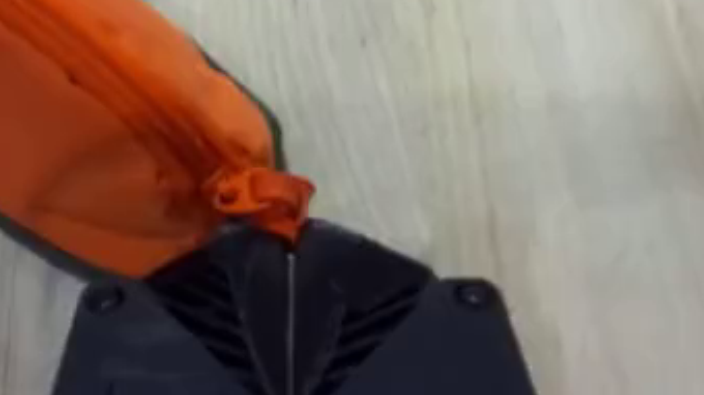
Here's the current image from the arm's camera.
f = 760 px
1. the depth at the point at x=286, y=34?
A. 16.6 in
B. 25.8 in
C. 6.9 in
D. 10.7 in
D
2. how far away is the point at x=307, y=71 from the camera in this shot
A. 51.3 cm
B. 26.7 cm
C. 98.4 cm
B
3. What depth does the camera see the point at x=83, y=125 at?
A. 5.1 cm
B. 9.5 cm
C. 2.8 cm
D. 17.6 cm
D
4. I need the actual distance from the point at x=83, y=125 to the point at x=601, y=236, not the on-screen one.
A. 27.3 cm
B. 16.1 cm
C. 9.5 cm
B
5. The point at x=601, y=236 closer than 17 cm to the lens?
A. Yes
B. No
B
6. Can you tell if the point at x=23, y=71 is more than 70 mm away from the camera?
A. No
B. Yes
B
